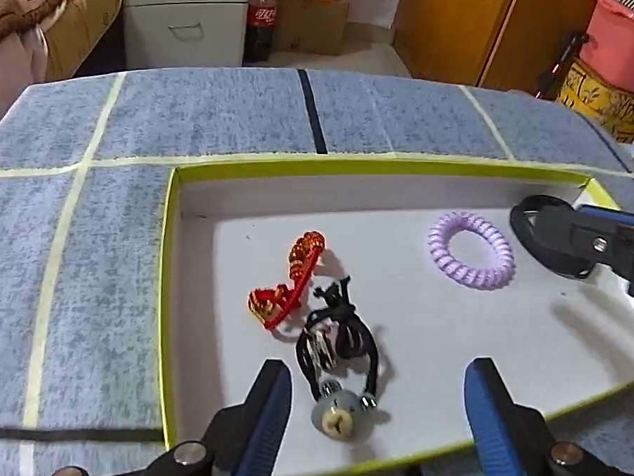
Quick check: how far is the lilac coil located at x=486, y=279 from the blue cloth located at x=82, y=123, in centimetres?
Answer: about 28.8 cm
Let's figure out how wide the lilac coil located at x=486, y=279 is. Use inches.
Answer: about 2.1 in
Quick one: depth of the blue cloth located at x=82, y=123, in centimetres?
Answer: about 24.6 cm
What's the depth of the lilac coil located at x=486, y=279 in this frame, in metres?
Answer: about 0.227 m
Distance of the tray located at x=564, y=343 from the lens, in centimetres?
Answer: about 21.9 cm
